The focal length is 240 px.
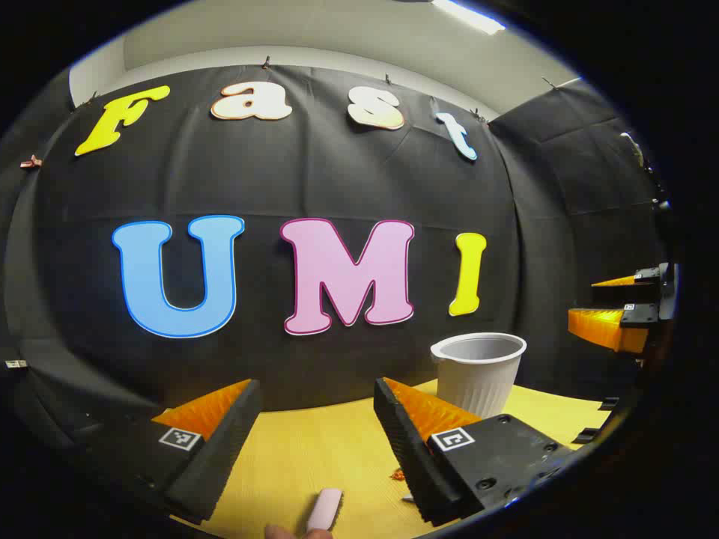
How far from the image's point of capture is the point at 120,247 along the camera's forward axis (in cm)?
33.6

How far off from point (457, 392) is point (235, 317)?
0.536 m

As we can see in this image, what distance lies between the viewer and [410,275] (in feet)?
2.158

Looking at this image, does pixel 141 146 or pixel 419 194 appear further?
pixel 419 194

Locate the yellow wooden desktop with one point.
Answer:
(314, 457)

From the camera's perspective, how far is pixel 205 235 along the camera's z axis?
43.6cm

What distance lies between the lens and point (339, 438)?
44.0 centimetres

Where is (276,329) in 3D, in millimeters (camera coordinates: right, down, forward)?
(-188, 160, 515)

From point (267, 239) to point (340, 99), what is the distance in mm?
612

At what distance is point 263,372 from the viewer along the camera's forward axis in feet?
1.643

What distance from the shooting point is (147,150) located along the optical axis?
1.175ft

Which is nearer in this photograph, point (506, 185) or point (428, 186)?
point (428, 186)

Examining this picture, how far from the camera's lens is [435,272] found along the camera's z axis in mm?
695

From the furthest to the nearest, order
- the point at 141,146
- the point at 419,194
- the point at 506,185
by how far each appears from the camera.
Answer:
the point at 506,185 > the point at 419,194 > the point at 141,146

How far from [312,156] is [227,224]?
0.303 metres

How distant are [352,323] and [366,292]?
0.316 feet

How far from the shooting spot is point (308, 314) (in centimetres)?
54.2

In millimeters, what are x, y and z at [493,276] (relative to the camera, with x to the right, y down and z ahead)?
(542, 29, 851)
